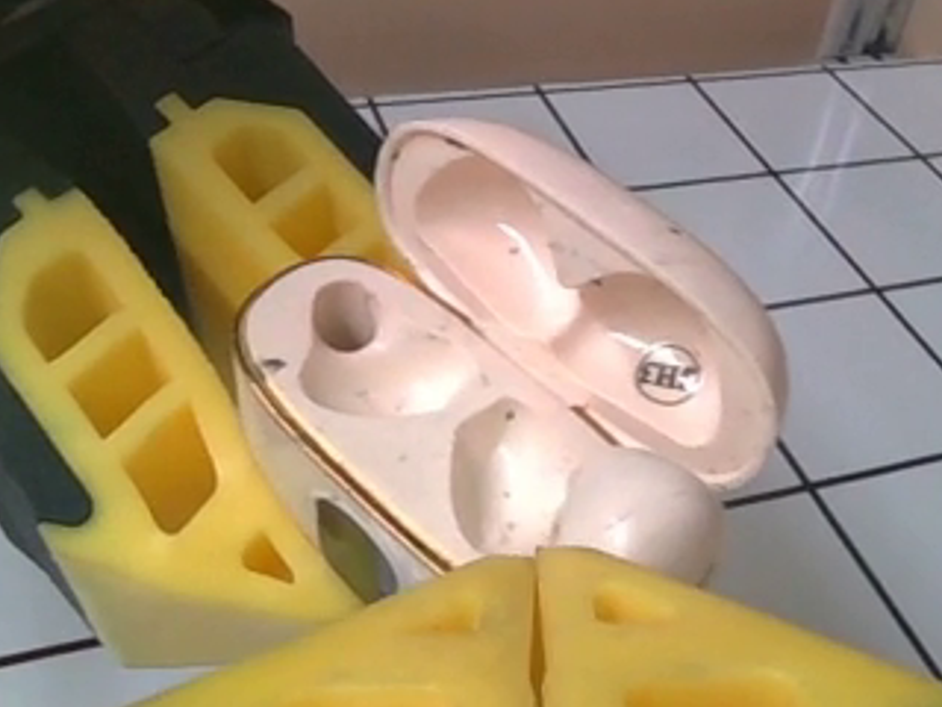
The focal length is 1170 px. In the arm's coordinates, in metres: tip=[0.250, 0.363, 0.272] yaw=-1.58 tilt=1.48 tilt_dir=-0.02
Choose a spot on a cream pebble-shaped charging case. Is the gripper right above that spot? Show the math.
Cream pebble-shaped charging case: pixel (578, 378)
Where the gripper would land: below the picture
Error right in the picture: about 0.006 m
Error up in the picture: about 0.034 m
Picture right, in the arm's axes = (cos(yaw), sin(yaw)) = (cos(-1.58), sin(-1.58)) = (-0.009, -1.000)
Picture up, in the arm's axes = (-sin(yaw), cos(yaw)) = (1.000, -0.009)
Move = error right * picture right + error up * picture up = 0.006 * (-0.009, -1.000) + 0.034 * (1.000, -0.009) = (0.034, -0.006) m
New position = tip + move = (0.250, 0.363) + (0.034, -0.006) = (0.284, 0.357) m
Length of the move = sqrt(0.034^2 + (-0.006)^2) = 0.035 m
Lined up (within 0.02 m)? 0.035 >= 0.02, so no
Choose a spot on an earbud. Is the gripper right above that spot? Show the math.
Earbud: pixel (637, 508)
Where the gripper would land: below the picture
Error right in the picture: about 0.009 m
Error up in the picture: about 0.012 m
Picture right, in the arm's axes = (cos(yaw), sin(yaw)) = (cos(-1.58), sin(-1.58)) = (-0.009, -1.000)
Picture up, in the arm's axes = (-sin(yaw), cos(yaw)) = (1.000, -0.009)
Move = error right * picture right + error up * picture up = 0.009 * (-0.009, -1.000) + 0.012 * (1.000, -0.009) = (0.012, -0.009) m
New position = tip + move = (0.250, 0.363) + (0.012, -0.009) = (0.262, 0.354) m
Length of the move = sqrt(0.012^2 + (-0.009)^2) = 0.015 m
Lined up (within 0.02 m)? 0.015 < 0.02, so yes
